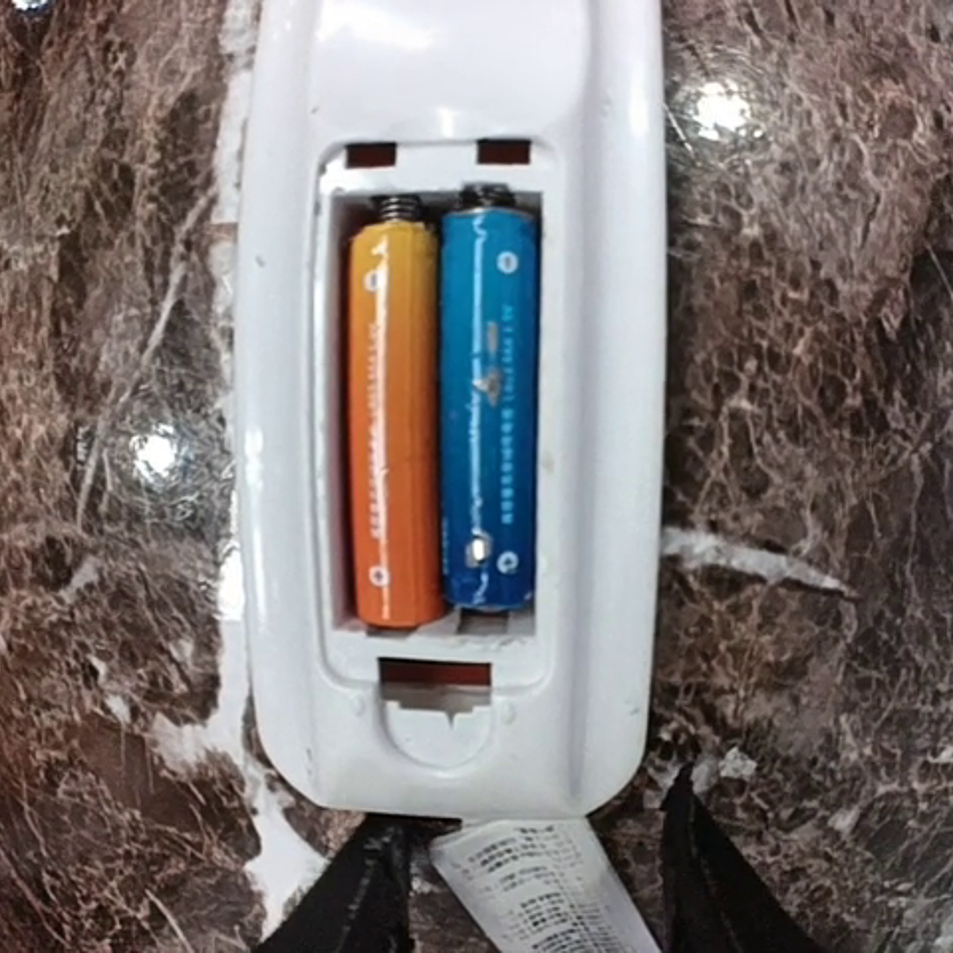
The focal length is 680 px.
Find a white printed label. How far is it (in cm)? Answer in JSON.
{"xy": [537, 884], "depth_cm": 9.1}
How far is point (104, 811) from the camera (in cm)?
9.6
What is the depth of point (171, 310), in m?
0.084
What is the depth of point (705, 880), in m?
0.068
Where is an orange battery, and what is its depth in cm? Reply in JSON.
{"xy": [396, 535], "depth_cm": 7.0}
